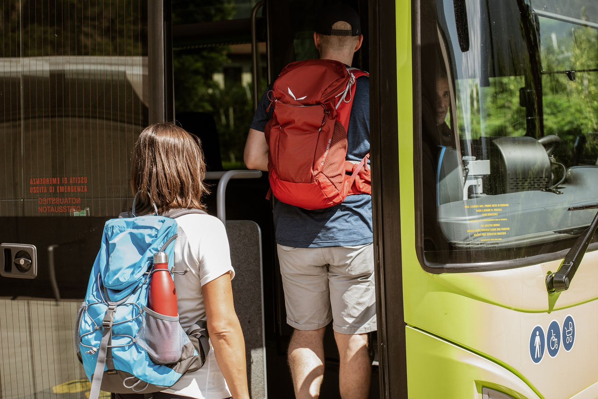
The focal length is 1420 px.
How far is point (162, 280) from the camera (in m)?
4.022
